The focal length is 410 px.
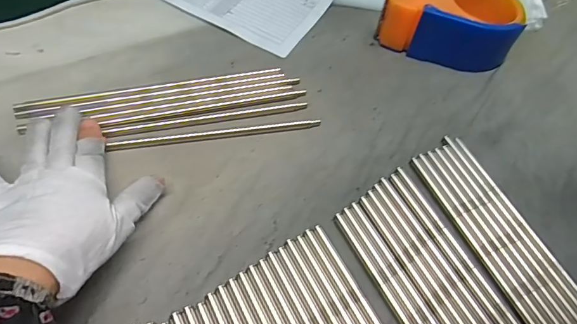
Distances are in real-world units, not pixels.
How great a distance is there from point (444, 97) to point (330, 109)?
0.118m

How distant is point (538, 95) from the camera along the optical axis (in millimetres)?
393

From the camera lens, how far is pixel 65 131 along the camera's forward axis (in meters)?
0.335

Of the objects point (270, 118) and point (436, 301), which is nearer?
point (436, 301)

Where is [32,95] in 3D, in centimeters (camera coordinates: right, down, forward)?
(-22.2, -6.0, 37.5)

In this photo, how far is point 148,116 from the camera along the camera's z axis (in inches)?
14.26

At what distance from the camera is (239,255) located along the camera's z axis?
0.302 m

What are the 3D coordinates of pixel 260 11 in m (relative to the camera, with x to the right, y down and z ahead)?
(-0.030, -0.166, 0.442)

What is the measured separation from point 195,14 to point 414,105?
25.0 centimetres

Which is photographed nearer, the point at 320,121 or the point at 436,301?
the point at 436,301

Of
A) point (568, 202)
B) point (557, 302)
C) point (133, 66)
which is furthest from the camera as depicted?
point (133, 66)

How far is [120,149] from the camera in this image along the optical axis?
0.338 m

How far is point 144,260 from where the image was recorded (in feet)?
0.982

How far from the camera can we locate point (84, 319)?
0.279 m

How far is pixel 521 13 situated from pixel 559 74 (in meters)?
0.080

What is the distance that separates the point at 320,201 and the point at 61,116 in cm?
21.8

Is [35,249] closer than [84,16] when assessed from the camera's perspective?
Yes

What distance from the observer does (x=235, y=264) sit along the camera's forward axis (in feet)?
0.978

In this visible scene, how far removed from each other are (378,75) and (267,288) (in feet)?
0.755

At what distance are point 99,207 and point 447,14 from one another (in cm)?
32.7

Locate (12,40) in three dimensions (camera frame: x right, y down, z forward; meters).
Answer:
(-0.258, -0.116, 0.404)

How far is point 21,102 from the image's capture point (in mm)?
370

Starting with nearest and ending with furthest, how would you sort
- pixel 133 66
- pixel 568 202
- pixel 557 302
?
pixel 557 302 → pixel 568 202 → pixel 133 66
